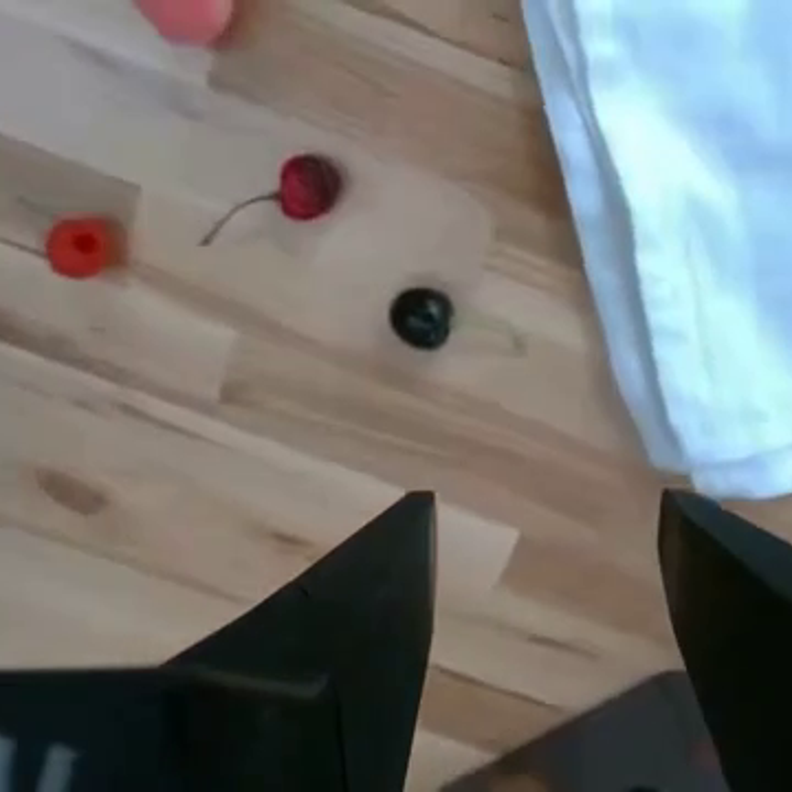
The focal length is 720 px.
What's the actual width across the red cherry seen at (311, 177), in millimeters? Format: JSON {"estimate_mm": 22}
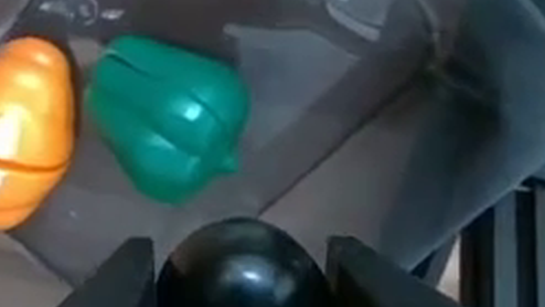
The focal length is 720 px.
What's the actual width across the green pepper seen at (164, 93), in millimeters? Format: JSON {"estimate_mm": 51}
